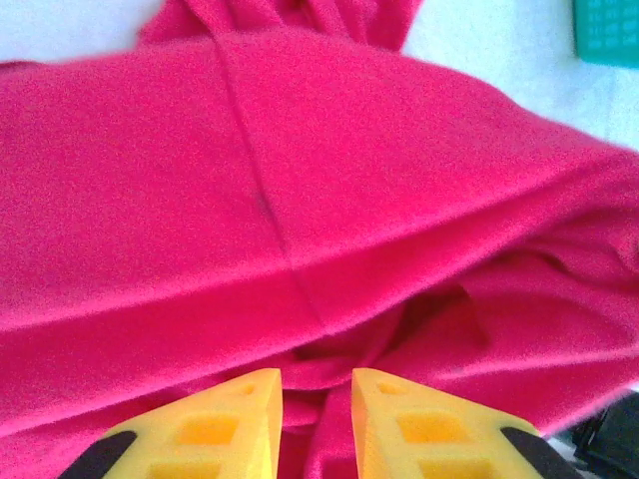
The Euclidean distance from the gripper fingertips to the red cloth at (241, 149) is 8.5 cm.
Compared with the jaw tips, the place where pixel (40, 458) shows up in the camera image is lower.
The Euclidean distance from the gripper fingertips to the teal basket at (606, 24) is 38.9 cm.
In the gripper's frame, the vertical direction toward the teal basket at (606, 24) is up.
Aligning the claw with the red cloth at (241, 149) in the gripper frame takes 2.6 cm left and 4.1 cm up.
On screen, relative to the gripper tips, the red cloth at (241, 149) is higher.
